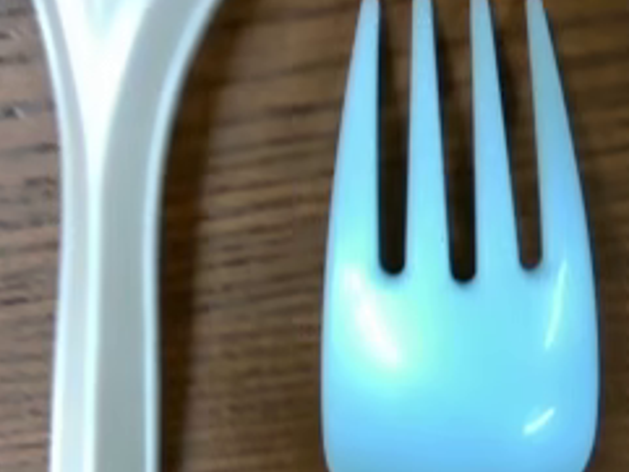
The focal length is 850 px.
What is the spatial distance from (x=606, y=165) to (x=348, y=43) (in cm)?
2.7

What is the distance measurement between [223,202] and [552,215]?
3.1cm

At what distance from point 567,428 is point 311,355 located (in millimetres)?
27

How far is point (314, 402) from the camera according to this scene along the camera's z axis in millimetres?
89

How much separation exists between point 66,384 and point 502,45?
0.054 m

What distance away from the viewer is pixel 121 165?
0.266 ft

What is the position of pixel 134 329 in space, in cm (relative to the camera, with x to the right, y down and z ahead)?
(-1.7, 0.9, 8.6)

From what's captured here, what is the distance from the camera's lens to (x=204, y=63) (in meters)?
0.080

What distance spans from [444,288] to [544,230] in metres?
0.011

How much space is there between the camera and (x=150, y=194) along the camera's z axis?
0.082m

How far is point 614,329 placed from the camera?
0.275 feet

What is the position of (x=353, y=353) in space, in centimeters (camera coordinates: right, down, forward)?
(0.4, 1.1, 7.9)

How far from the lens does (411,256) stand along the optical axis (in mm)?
78

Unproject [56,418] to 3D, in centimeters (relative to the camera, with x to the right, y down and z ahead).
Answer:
(-2.6, 1.9, 9.0)

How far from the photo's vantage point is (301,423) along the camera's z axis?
8.9 centimetres

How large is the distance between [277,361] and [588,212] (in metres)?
0.034

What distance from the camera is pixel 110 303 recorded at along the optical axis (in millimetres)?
85

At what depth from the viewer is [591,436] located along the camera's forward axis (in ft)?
0.264
